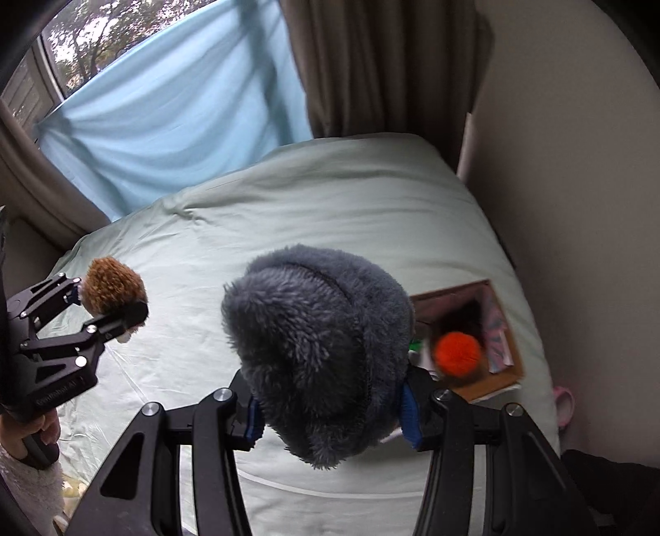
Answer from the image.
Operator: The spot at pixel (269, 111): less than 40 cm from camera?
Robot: No.
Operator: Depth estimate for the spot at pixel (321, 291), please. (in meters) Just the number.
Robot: 0.082
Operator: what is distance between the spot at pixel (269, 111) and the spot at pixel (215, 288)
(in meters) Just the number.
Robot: 0.669
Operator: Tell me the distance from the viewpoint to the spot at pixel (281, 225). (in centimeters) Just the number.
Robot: 56.5
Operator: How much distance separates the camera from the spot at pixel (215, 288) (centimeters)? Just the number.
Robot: 51.5
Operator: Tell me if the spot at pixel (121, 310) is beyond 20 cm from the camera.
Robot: No.
